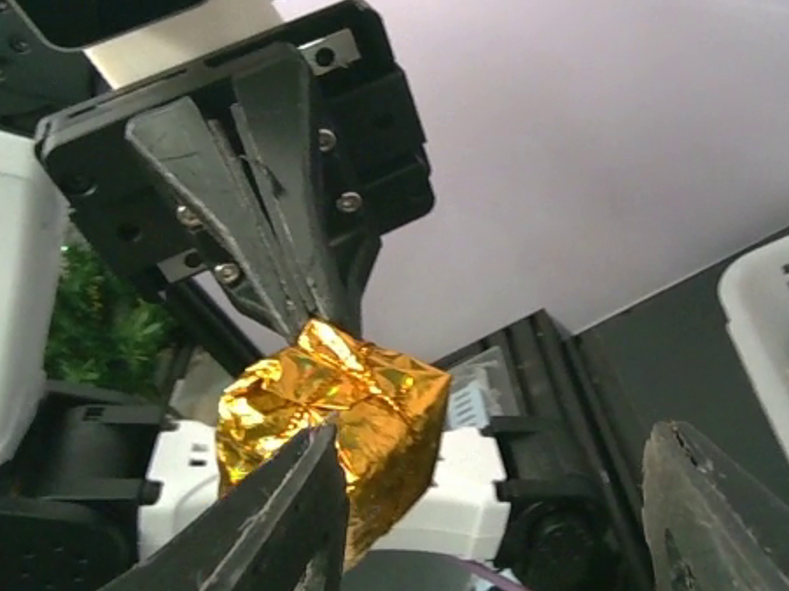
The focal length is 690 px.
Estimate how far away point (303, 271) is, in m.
0.14
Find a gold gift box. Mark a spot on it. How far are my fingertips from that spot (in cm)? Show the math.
Where the fingertips would meet: pixel (495, 460), depth ≈ 9.6 cm
Gold gift box: pixel (384, 399), depth ≈ 11.9 cm
Forward = object depth − fingertip depth = 11.9 − 9.6 = 2.3 cm
Right of the fingertips ≈ -1.9 cm
Down from the fingertips ≈ -0.2 cm
Distance = √(forward² + right² + down²) = √(2.3² + (-1.9)² + (-0.2)²) = 3.0 cm
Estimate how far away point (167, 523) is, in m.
0.34
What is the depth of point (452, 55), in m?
0.61
